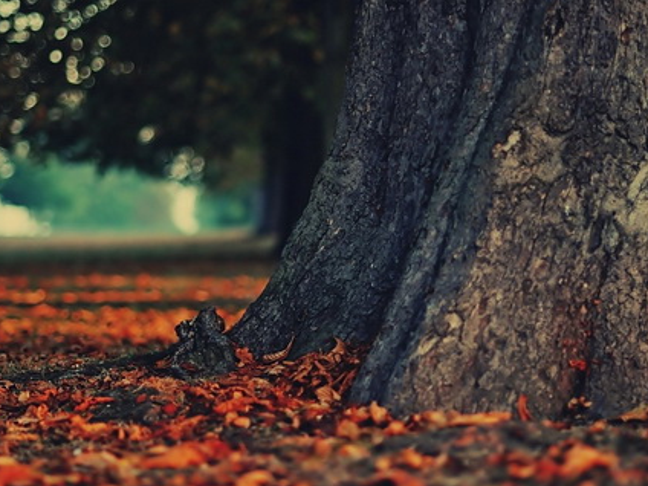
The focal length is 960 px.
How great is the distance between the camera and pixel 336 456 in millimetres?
3716

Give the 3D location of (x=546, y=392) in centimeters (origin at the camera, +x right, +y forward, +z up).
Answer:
(99, 431, -67)

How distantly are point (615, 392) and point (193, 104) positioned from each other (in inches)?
693

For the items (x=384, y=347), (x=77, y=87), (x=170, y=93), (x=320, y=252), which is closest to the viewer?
(x=384, y=347)

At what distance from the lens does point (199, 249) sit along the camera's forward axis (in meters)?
30.1

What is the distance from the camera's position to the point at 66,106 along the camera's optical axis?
21.0 meters

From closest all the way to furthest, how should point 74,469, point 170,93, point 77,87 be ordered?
point 74,469, point 77,87, point 170,93

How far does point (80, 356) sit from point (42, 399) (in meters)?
1.81

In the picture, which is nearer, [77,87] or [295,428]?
[295,428]

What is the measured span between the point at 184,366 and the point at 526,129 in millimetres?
2273

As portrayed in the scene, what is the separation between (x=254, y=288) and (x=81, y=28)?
15.7 ft

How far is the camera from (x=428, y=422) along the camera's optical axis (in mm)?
4046

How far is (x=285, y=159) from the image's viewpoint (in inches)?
901

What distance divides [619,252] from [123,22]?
1249 cm

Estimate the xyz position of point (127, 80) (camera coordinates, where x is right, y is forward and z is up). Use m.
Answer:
(-3.76, 18.48, 3.12)

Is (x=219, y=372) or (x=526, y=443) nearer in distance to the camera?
(x=526, y=443)

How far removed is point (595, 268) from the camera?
4502mm

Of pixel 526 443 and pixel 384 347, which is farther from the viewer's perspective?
pixel 384 347

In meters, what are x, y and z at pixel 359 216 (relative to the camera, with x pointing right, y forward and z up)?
(0.20, 5.36, 0.15)

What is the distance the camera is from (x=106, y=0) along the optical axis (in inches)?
589

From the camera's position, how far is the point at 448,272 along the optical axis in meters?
4.46

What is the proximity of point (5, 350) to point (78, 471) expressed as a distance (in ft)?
14.2

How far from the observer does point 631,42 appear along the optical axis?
186 inches
